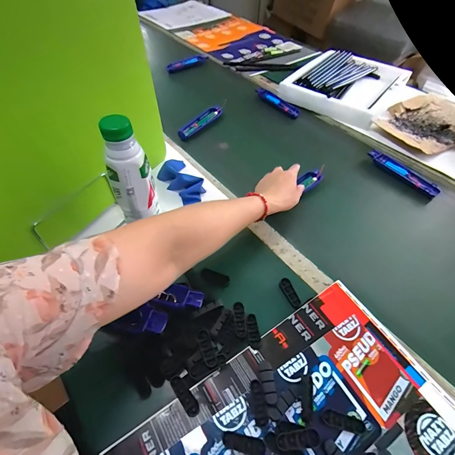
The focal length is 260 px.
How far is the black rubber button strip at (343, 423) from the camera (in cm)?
30.7
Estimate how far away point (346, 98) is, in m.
0.814
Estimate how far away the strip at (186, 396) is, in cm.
31.9
